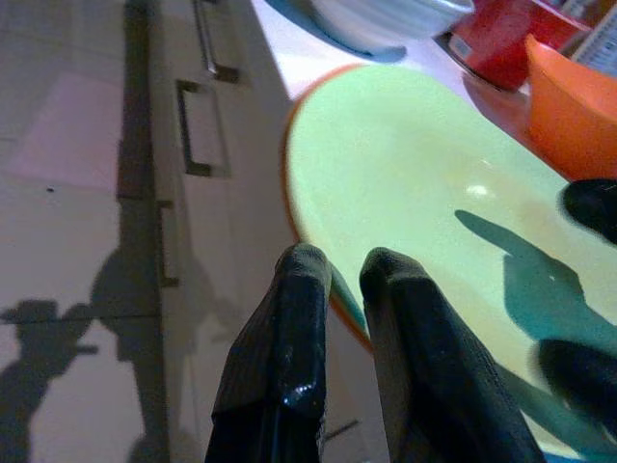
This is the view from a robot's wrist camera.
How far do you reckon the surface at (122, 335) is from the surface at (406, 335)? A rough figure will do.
89 cm or so.
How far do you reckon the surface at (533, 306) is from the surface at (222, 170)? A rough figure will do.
35 cm or so.
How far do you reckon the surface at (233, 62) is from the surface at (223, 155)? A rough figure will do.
10 cm or so.
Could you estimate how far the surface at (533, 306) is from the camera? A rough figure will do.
Close to 16 cm.
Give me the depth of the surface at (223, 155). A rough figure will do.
43 cm.
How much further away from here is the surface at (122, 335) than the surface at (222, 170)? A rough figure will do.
by 40 cm
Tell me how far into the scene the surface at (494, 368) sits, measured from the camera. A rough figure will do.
Estimated at 6 cm.
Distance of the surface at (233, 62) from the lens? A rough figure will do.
Its depth is about 38 cm.
